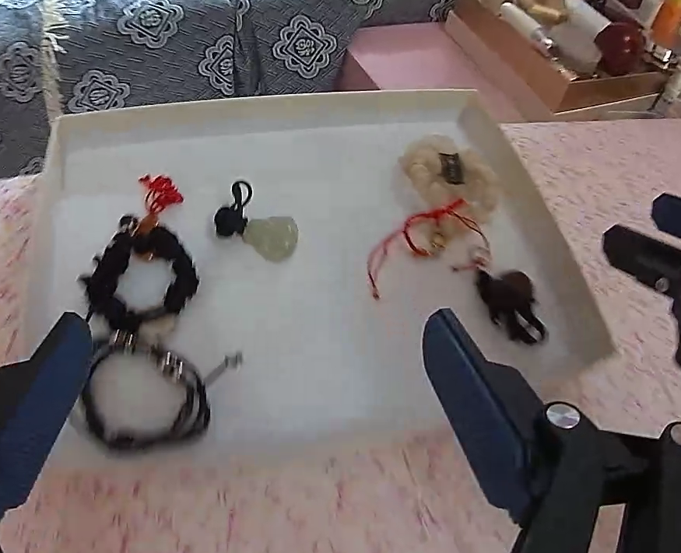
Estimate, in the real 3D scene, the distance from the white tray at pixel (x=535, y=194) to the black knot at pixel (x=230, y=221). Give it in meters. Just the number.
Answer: 0.210
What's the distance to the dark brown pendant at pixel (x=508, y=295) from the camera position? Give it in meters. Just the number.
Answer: 0.287
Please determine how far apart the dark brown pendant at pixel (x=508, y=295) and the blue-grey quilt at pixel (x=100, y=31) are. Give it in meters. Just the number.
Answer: 0.505
